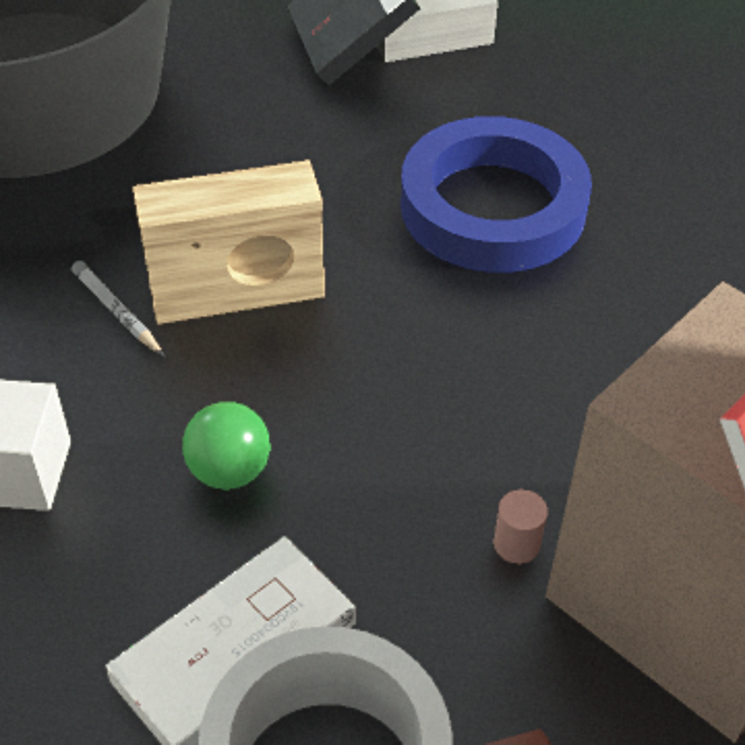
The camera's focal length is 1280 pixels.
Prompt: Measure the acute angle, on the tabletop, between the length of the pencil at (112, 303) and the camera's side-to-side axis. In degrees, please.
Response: 50 degrees

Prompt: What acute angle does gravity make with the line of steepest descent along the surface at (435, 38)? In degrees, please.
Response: 0 degrees

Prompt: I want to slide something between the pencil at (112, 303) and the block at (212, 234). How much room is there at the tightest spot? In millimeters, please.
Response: 8 millimeters

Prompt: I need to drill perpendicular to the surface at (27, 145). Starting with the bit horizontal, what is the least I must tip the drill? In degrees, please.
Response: 13 degrees

